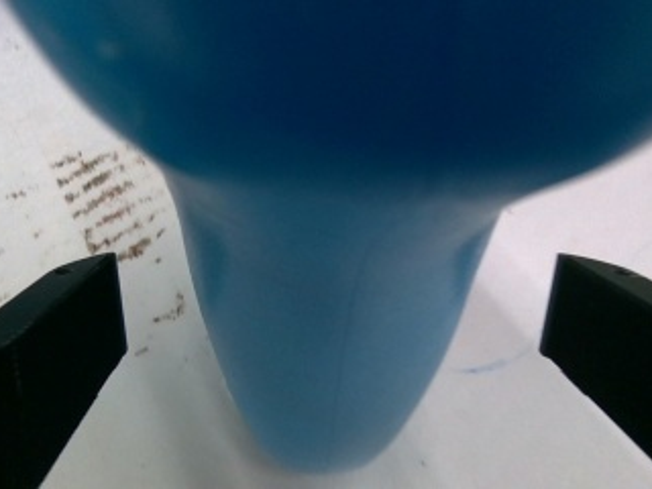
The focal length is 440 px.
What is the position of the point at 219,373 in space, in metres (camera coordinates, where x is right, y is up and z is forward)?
(-0.038, -0.045, 0.152)

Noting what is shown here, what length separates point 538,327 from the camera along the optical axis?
167 millimetres

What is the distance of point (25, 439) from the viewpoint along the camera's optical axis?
0.060m

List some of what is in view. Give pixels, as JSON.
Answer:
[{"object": "bottle", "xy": [339, 306]}]

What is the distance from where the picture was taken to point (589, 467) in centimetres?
14.2

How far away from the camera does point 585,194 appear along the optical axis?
0.656ft

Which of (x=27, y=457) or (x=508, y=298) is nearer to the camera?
(x=27, y=457)

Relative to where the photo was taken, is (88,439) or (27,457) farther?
(88,439)

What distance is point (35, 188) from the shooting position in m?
0.191

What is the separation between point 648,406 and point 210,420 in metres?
0.117

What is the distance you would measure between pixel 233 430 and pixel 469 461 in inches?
2.96

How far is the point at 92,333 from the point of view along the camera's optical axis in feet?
0.262

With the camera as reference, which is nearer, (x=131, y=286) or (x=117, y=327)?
(x=117, y=327)

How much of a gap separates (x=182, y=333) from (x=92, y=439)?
0.044 meters

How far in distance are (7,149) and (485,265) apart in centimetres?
22.6

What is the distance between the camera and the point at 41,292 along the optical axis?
0.073m

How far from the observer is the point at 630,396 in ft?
0.260

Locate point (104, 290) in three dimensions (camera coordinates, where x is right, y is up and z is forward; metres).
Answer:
(-0.044, -0.009, 0.085)
